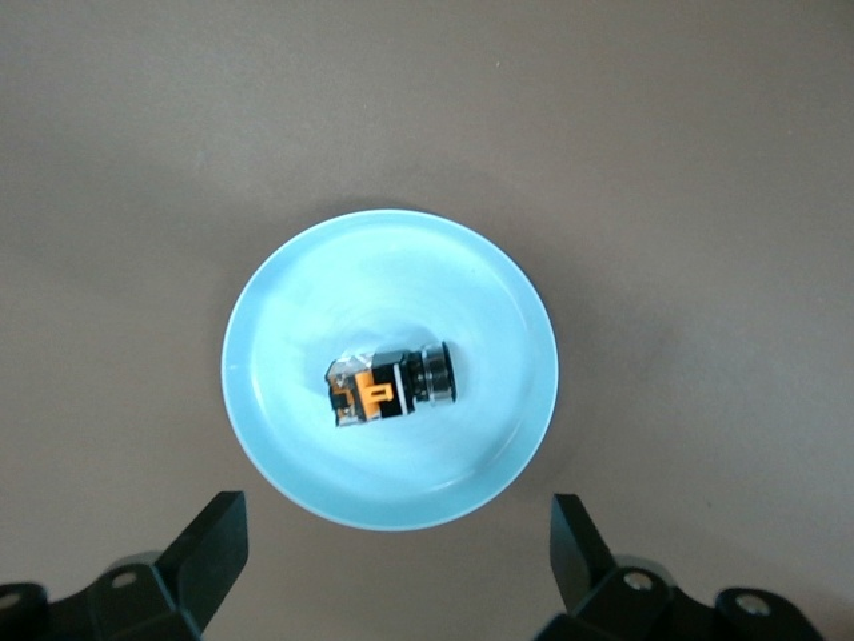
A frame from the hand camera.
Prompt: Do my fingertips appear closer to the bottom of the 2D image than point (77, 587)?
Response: No

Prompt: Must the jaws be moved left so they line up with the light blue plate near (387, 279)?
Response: Yes

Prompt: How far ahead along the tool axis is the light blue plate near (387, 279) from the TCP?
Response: 133 mm

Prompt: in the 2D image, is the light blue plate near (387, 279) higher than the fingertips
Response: Yes

